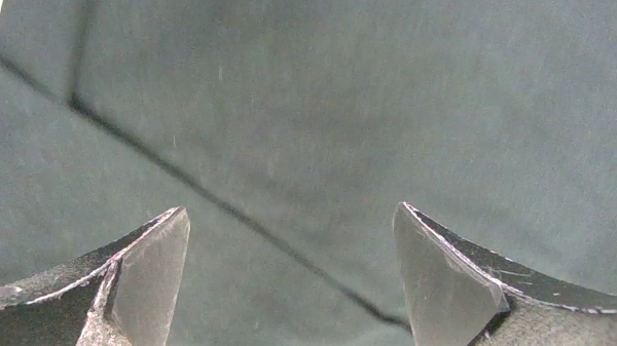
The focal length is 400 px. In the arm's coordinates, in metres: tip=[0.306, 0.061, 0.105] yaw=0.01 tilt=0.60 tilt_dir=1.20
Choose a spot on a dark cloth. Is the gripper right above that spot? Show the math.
Dark cloth: pixel (282, 78)
Spot straight below the gripper: (249, 147)
Offset right in the image ≈ 0.020 m
Offset up in the image ≈ 0.041 m
Image right, in the arm's axes = (cos(yaw), sin(yaw)) = (cos(0.01), sin(0.01)) = (1.000, 0.010)
Image up, in the arm's axes = (-sin(yaw), cos(yaw)) = (-0.010, 1.000)
Move = offset right × image right + offset up × image up = 0.020 × (1.000, 0.010) + 0.041 × (-0.010, 1.000) = (0.020, 0.041) m
Target = tip + move = (0.306, 0.061) + (0.020, 0.041) = (0.326, 0.102) m
Distance to move = √(0.020² + 0.041²) = 0.046 m
Lined up (within 0.02 m)? 0.046 ≥ 0.02, so no
